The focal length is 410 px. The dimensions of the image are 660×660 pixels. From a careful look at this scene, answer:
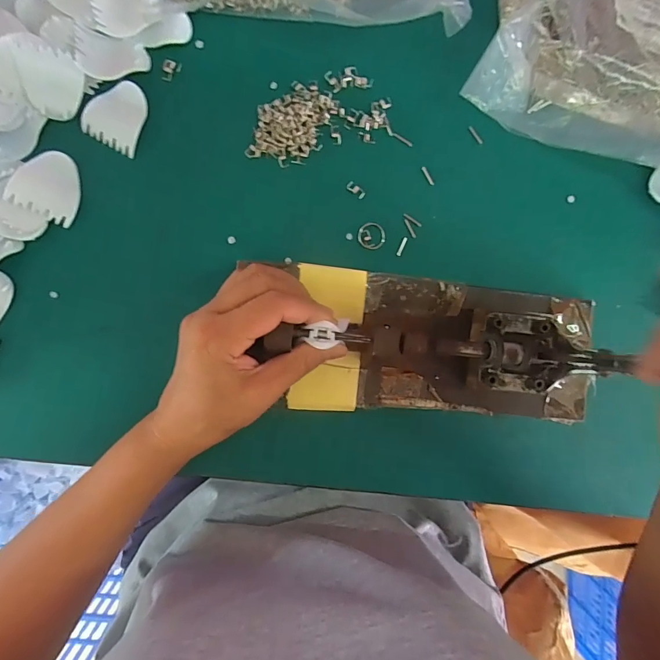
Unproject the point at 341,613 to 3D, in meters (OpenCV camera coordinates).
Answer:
(0.006, 0.145, 0.208)

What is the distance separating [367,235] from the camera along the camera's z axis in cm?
31.8

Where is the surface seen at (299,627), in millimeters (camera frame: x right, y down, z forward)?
(-15, 149, 203)

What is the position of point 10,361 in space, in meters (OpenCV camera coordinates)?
(-0.233, 0.023, 0.296)

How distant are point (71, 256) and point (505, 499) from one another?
0.410m

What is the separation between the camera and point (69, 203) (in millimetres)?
292

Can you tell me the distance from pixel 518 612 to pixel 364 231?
54.2 centimetres

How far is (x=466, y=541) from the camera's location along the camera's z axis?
0.396 meters

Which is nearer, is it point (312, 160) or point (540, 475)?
point (312, 160)

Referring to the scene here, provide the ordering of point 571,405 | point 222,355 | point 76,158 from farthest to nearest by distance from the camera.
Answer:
point 571,405, point 76,158, point 222,355

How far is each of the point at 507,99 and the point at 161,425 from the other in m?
0.349

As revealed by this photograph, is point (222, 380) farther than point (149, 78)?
No

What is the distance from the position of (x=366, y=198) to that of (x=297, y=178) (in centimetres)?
5.6

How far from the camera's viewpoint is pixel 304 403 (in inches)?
12.06

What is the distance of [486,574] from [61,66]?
0.554 m

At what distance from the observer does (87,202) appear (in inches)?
11.69

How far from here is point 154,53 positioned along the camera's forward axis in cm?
30.2

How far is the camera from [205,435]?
257 millimetres

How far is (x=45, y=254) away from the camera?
11.63 inches

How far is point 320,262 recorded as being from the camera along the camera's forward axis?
12.45 inches

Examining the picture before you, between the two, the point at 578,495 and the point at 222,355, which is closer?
the point at 222,355

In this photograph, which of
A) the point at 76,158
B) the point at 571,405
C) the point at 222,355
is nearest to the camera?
the point at 222,355

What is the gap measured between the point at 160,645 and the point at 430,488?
0.887ft
